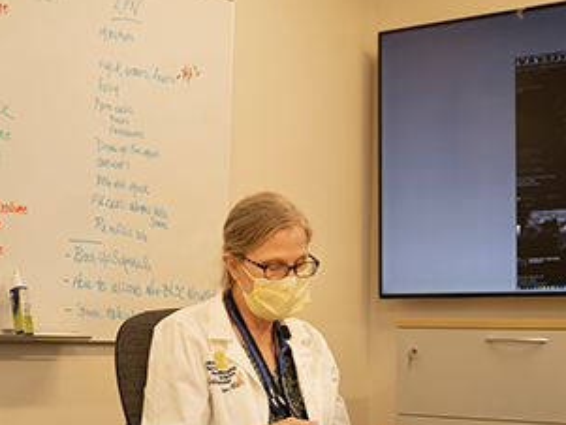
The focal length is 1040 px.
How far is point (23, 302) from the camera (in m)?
3.010
